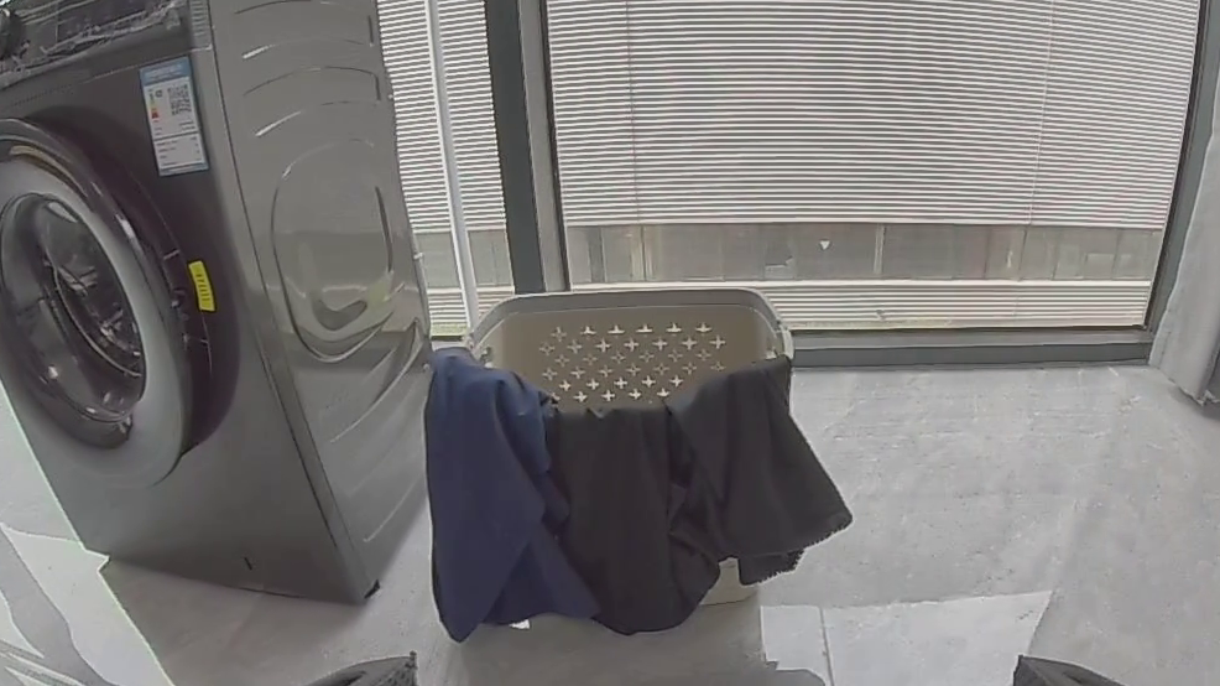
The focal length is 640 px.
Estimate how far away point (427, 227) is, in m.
1.351
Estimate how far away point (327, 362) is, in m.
0.723
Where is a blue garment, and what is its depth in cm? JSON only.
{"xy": [502, 570], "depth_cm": 66.3}
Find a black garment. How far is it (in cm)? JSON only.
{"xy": [692, 483], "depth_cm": 65.5}
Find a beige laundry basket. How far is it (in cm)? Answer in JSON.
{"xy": [635, 344], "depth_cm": 89.6}
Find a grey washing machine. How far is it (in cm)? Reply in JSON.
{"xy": [165, 140], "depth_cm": 50.5}
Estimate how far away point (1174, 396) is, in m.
1.228
